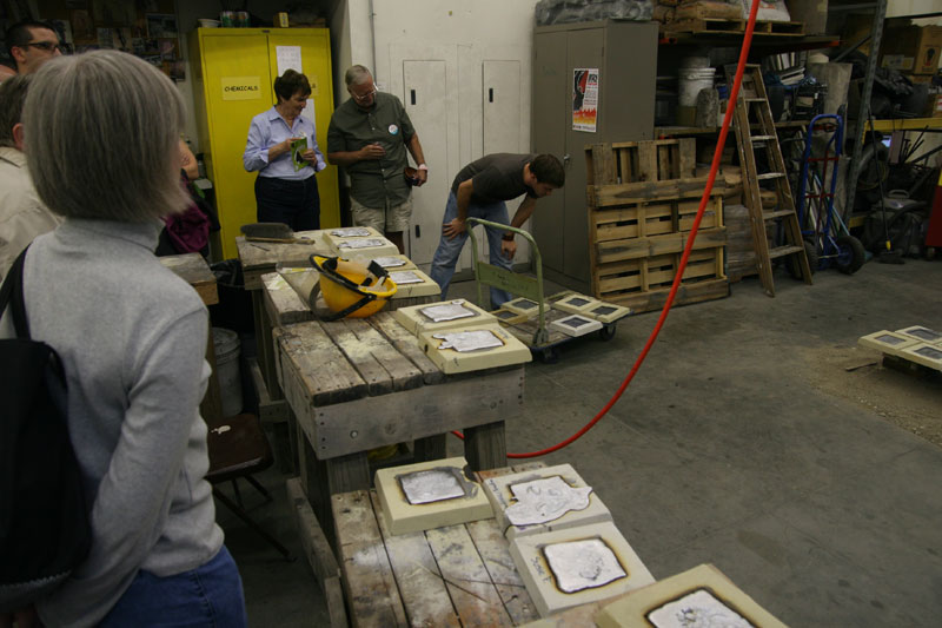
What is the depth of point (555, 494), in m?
1.858
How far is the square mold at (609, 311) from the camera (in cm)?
518.0
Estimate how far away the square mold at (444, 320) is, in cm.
256.2
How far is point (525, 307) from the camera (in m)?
5.279
